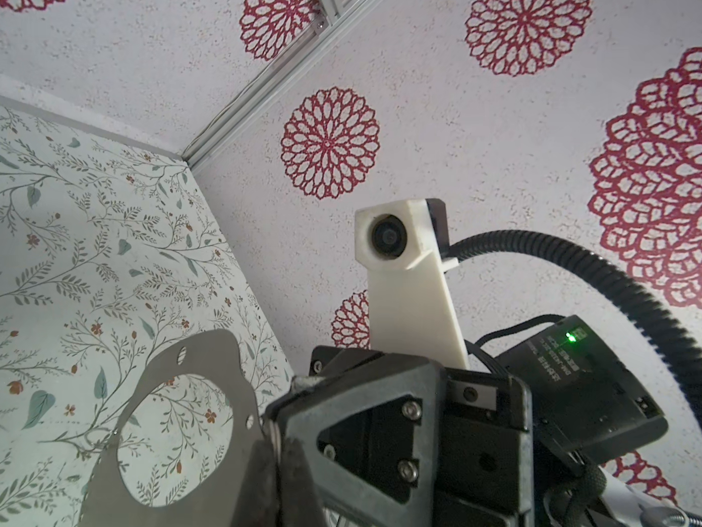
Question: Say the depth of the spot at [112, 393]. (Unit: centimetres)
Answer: 31.3

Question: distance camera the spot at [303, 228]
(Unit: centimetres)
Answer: 72.9

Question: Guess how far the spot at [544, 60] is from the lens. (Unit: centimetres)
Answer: 63.0

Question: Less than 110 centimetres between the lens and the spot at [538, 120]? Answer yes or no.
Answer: Yes

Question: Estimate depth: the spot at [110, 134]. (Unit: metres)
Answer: 0.514

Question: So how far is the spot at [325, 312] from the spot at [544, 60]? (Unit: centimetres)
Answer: 55.2

